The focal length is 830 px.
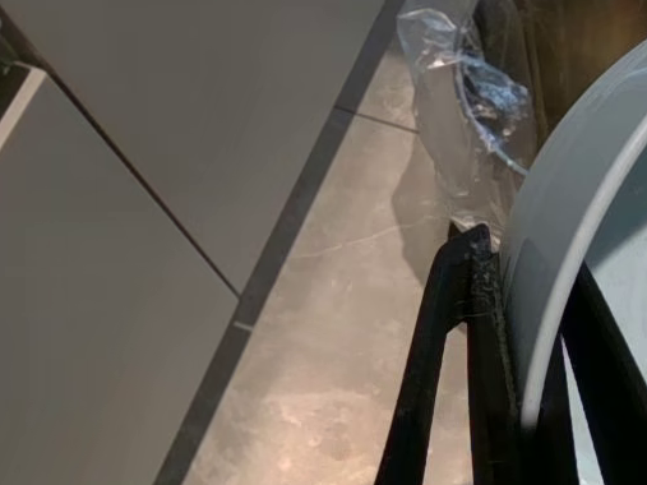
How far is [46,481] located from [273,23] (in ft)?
1.078

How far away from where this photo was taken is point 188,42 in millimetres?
497

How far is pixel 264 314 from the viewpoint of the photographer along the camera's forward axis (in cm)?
78.6

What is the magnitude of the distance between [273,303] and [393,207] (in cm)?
14.9

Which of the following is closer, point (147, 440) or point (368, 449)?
point (147, 440)

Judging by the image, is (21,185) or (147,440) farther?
(147,440)

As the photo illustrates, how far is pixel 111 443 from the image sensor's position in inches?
21.67

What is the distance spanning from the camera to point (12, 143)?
39.1 cm

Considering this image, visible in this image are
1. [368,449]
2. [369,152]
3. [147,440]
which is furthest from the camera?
[369,152]

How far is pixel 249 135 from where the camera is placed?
0.606 m

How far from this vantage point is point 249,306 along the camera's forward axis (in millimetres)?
791

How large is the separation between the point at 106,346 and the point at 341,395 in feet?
0.892

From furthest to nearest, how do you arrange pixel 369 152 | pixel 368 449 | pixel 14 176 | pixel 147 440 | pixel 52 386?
pixel 369 152, pixel 368 449, pixel 147 440, pixel 52 386, pixel 14 176

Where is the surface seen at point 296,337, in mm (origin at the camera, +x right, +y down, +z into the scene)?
(-22, 89, 770)

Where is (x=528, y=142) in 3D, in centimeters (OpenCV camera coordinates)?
(12.4, -6.0, 49.4)

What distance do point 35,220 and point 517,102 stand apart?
0.910 ft

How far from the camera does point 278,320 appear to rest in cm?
78.0

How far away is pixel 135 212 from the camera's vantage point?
1.653 feet

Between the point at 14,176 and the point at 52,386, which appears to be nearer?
the point at 14,176

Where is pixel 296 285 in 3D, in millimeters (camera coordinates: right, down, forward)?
(-23, 42, 798)

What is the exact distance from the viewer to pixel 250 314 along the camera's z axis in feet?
2.580

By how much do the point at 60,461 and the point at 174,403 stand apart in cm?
12.4

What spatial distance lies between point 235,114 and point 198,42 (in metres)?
0.078
